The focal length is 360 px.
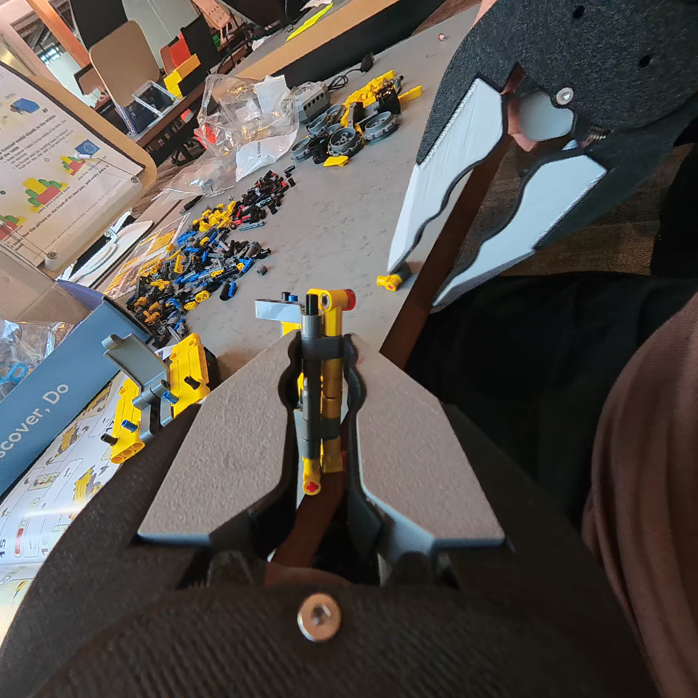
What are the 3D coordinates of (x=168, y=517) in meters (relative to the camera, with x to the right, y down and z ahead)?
(-0.034, 0.032, 0.062)

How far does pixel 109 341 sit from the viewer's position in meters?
0.210

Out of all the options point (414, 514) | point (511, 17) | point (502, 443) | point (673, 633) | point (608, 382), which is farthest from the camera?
point (502, 443)

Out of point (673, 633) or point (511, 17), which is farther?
point (511, 17)

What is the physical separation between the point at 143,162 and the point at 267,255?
46.1 cm

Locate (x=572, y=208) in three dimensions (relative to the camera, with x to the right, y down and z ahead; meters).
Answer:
(0.103, -0.064, 0.179)

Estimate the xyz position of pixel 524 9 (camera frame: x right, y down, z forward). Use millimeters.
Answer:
(66, -130, 151)

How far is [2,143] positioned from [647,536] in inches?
32.85

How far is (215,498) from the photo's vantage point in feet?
0.219

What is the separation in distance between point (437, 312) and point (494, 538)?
25.9 centimetres

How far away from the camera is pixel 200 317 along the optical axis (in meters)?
0.338

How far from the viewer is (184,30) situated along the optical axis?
364.1 centimetres

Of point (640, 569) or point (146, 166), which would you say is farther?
point (146, 166)

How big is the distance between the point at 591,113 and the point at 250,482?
191mm

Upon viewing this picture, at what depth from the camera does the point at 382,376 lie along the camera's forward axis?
0.106 metres

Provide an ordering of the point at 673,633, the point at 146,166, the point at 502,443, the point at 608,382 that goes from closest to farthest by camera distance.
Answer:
the point at 673,633 → the point at 608,382 → the point at 502,443 → the point at 146,166

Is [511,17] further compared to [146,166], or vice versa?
[146,166]

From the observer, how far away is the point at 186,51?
3.959m

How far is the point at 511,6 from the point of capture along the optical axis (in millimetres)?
153

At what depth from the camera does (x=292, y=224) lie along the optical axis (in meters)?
0.380

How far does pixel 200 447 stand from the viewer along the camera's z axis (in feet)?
0.256

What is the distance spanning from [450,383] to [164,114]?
219.4 cm

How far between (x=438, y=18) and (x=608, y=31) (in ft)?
2.061
